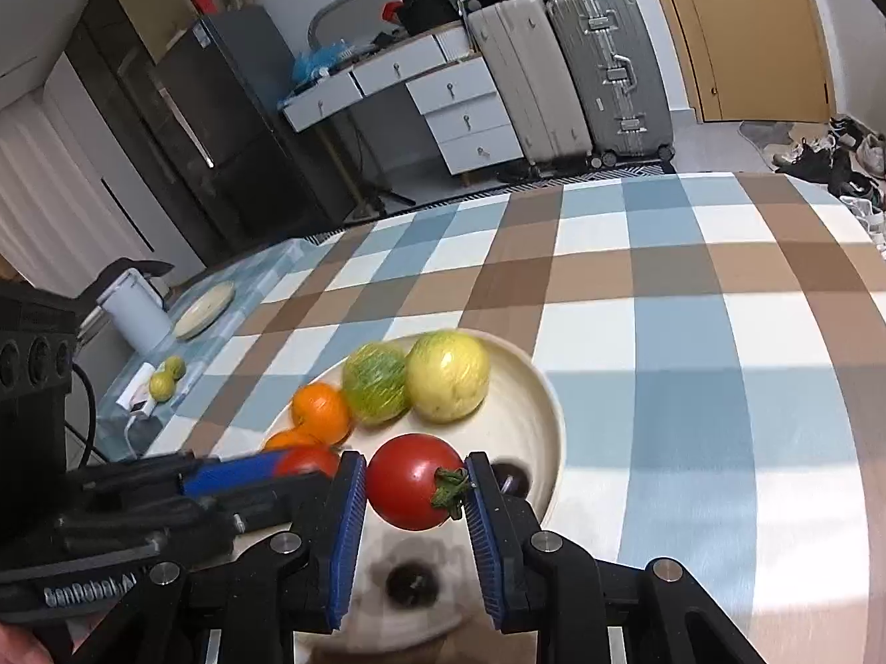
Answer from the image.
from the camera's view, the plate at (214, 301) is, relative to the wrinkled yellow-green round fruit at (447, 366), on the left.
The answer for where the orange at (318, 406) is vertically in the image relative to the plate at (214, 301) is down.
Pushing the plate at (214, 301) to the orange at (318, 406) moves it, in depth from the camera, closer
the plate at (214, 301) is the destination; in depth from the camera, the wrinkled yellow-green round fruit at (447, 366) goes farther
